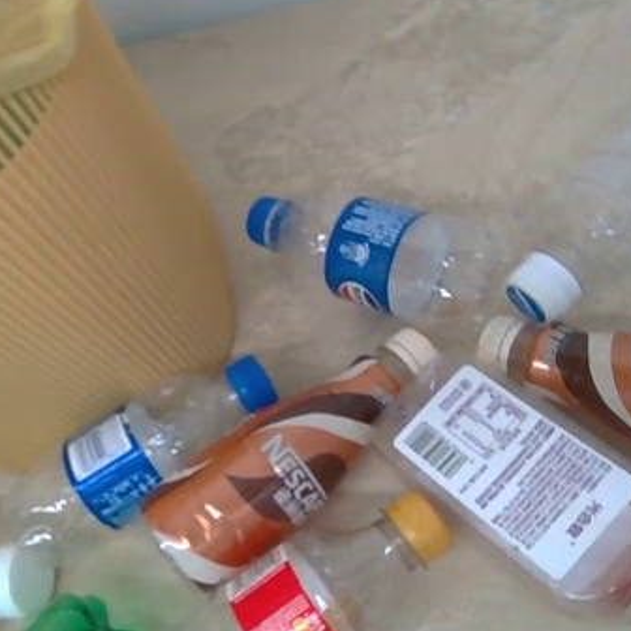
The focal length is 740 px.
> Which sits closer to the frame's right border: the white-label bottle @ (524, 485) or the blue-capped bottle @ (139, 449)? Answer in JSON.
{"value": "the white-label bottle"}
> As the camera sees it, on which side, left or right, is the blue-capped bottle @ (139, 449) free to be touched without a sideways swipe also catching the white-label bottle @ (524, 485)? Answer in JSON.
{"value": "left"}
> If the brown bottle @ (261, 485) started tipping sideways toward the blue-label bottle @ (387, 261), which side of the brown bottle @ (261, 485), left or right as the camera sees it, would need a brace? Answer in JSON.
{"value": "right"}
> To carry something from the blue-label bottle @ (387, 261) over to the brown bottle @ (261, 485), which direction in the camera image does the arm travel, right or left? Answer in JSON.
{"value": "left"}
